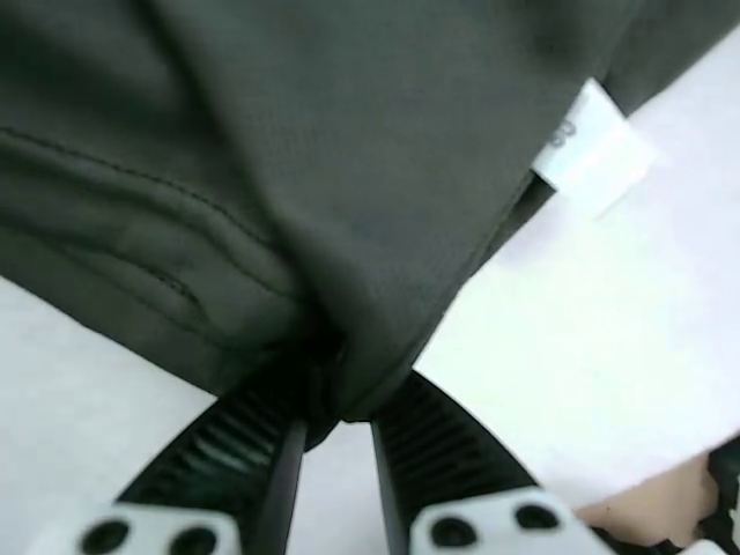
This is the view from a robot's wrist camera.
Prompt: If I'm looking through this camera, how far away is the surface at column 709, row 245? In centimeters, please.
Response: 11.6

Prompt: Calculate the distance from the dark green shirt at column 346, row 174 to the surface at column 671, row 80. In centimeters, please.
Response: 6.5

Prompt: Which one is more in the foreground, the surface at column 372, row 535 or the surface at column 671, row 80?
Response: surface at column 671, row 80

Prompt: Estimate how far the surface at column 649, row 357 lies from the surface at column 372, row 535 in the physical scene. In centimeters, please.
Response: 9.0

